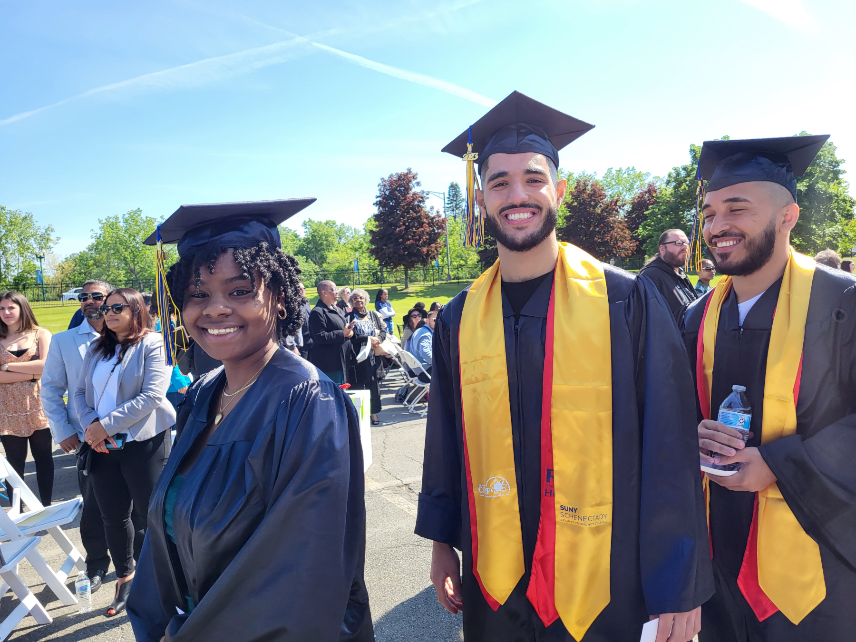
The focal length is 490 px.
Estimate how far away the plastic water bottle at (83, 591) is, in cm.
311.9
